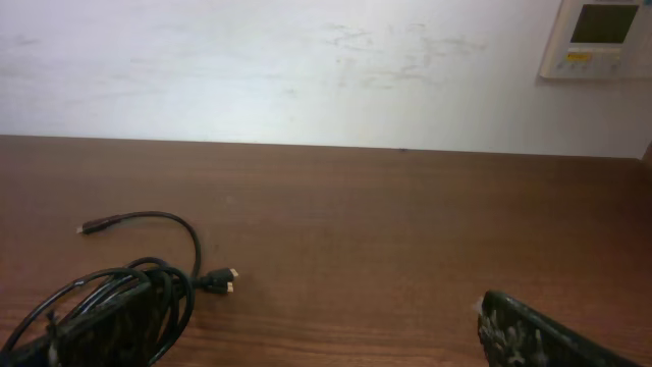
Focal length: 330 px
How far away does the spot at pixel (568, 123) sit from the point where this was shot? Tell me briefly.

Roughly 23.4 inches.

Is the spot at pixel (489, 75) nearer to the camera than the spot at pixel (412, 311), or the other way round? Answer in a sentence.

The spot at pixel (412, 311) is nearer the lens.

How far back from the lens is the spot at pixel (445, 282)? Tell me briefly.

13.1 inches or so.

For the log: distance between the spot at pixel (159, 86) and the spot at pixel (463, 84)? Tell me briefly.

Around 21.1 inches, point to point.

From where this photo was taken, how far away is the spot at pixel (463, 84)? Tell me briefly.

Approximately 22.3 inches.

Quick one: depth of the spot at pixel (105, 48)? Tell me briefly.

Roughly 22.1 inches from the viewpoint.

